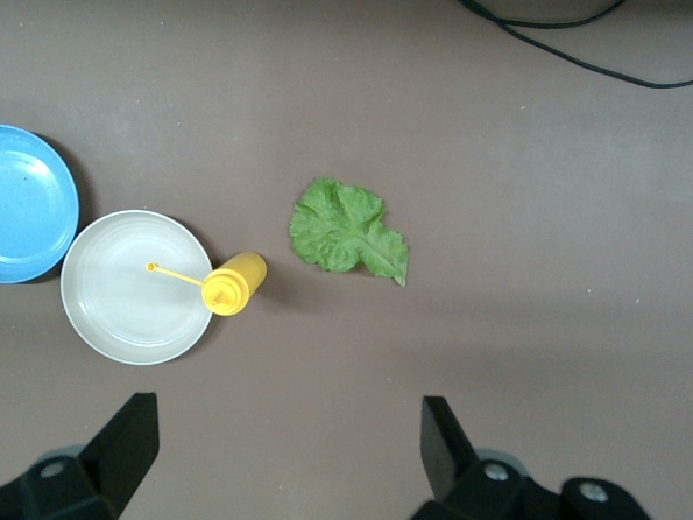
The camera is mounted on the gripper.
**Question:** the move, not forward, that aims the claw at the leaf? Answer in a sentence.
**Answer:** In the plane normal to the approach direction, the tool must move to align with the leaf by 3.2cm to the right and 2.9cm up.

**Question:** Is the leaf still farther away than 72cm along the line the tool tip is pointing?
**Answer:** No.

